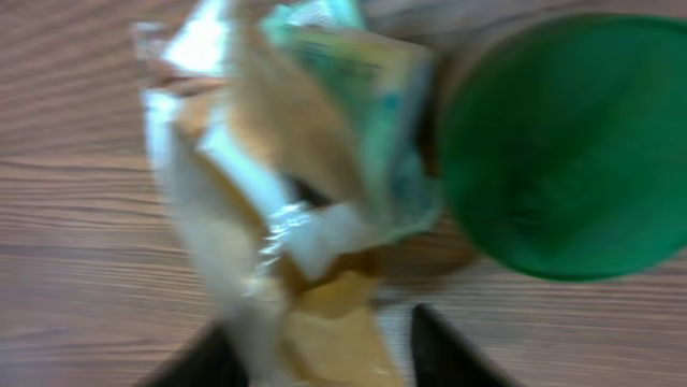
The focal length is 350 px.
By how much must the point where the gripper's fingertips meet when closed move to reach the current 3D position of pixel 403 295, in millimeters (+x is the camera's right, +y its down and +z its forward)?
(38, 28, 117)

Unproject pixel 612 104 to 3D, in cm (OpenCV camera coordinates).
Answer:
(5.9, -1.9, 7.4)

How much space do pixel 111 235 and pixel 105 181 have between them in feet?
0.145

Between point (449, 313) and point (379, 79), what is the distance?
6.35 inches

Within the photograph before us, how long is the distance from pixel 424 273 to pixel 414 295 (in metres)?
0.017

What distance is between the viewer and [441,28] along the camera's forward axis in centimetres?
14.9

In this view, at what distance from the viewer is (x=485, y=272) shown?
19.3 centimetres

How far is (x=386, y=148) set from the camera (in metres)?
0.109

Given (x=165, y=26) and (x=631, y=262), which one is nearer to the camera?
(x=631, y=262)

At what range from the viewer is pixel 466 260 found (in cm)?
19.3

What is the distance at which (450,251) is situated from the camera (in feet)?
0.632

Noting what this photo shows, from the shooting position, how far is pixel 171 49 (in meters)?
0.178

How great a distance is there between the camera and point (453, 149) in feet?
0.290

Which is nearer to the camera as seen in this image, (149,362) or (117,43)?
(117,43)

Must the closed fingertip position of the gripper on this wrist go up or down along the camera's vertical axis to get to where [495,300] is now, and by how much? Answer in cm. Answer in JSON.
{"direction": "down", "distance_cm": 2.8}

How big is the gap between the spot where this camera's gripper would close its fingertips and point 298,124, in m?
0.059

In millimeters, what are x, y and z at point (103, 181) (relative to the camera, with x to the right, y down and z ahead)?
(-155, -7, 226)

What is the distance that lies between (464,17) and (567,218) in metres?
0.099

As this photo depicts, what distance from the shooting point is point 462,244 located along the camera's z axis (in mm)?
189

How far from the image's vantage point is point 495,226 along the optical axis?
3.61 inches

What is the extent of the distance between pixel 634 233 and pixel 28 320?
44.0cm

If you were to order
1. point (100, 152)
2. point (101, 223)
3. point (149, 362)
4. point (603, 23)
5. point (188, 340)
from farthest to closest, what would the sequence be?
point (149, 362) > point (188, 340) > point (101, 223) > point (100, 152) > point (603, 23)

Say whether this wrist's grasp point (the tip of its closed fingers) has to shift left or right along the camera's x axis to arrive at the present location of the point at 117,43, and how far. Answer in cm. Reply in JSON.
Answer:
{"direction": "left", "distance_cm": 11.9}

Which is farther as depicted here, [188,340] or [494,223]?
[188,340]

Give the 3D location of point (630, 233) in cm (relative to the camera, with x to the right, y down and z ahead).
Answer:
(7.1, 1.0, 8.5)

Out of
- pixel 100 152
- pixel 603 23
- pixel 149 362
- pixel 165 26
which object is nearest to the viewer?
pixel 603 23
